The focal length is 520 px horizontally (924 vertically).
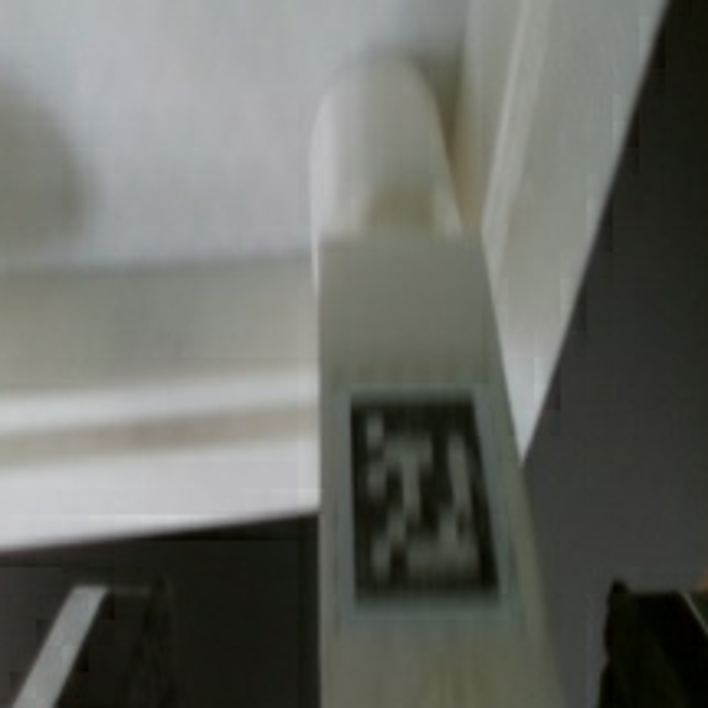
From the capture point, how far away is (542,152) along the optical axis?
0.345 ft

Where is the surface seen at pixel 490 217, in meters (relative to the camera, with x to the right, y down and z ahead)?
(0.029, -0.017, 0.112)

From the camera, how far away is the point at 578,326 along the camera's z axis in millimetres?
172

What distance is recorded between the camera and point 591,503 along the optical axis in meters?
0.22

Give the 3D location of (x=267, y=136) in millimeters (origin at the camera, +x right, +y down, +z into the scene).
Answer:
(-21, -30, 127)

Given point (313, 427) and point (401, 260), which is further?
point (313, 427)

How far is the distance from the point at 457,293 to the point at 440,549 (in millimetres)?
29

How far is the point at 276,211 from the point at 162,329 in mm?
34

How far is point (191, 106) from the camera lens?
0.12m

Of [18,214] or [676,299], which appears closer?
[18,214]

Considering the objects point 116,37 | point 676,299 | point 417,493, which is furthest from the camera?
point 676,299

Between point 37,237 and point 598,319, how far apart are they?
16.7 cm

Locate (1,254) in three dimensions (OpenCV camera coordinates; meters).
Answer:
(-0.091, -0.015, 0.135)

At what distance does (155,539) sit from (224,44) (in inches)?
5.03

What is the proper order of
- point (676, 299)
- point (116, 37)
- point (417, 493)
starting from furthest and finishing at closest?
point (676, 299)
point (116, 37)
point (417, 493)

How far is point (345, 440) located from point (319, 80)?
6.0 cm

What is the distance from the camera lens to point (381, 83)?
0.12m

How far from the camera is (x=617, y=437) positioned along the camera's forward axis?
8.02 inches

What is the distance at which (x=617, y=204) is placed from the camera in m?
0.15

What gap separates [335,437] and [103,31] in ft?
0.25

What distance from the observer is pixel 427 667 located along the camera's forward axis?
70 mm

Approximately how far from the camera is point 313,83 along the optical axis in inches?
4.83

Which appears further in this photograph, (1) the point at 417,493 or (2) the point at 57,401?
(2) the point at 57,401
